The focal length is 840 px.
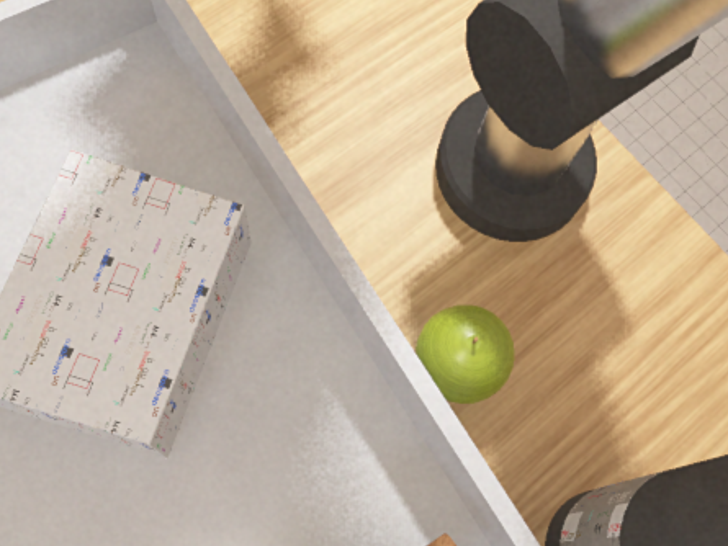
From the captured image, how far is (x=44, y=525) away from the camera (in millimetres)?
583

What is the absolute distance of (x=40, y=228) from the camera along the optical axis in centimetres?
57.6

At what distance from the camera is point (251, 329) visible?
637 millimetres

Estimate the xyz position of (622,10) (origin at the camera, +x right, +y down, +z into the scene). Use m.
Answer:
(0.130, -0.131, 0.420)

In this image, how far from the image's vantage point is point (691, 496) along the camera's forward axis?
385mm

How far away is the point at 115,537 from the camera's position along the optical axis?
58.3 cm

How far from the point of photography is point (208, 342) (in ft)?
2.022

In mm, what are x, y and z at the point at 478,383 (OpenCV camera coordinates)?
(80, 77, 579)

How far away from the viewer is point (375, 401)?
625 mm

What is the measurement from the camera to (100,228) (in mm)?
579

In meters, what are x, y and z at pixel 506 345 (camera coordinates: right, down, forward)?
(0.101, 0.051, 0.588)

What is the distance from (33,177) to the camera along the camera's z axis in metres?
0.666
